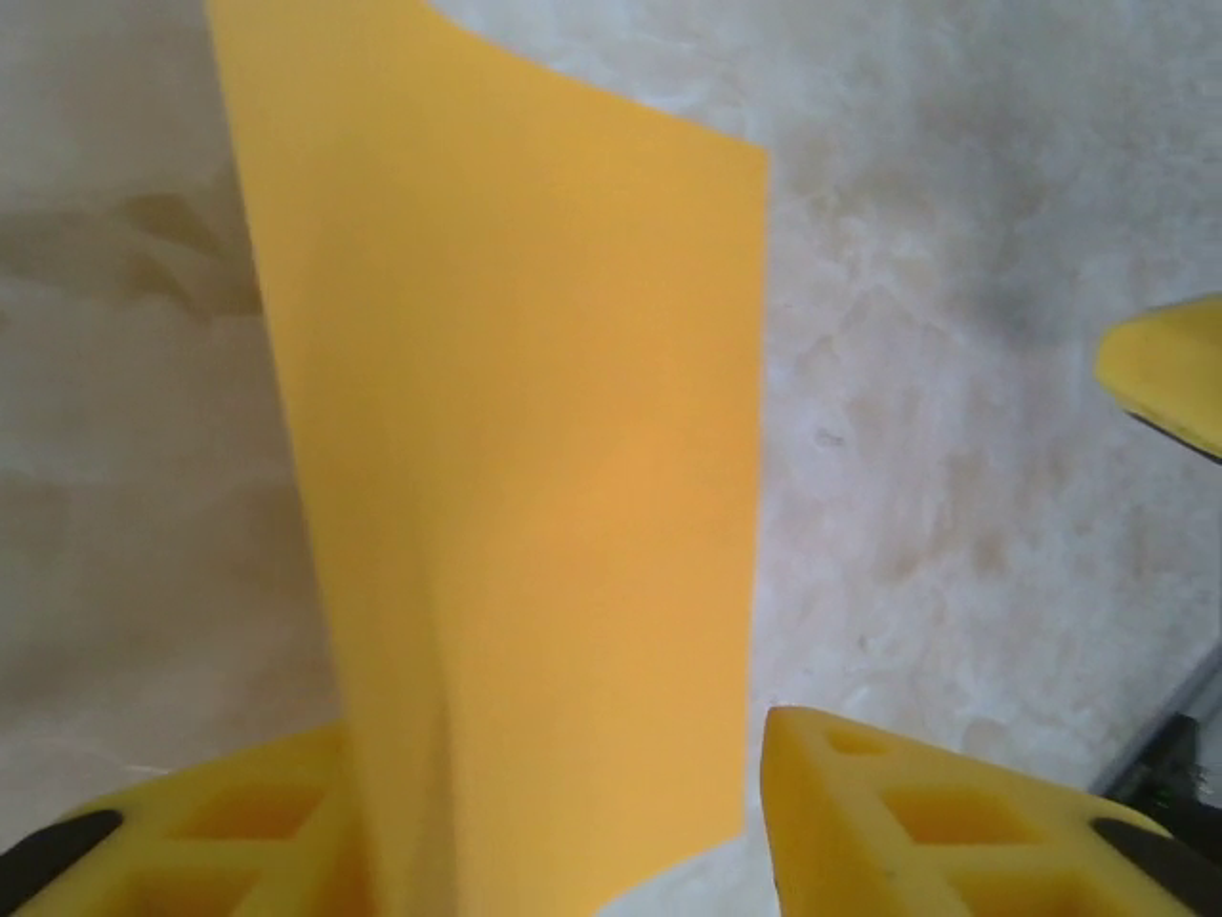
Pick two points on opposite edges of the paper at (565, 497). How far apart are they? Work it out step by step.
Physical size ~ 19.7 cm
Edges: (478, 41), (638, 880)
Apparent size = sqrt((638 - 478)**2 + (880 - 41)**2) = 854 px
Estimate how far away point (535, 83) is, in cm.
15.7
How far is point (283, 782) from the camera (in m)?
0.070
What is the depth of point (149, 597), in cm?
12.1
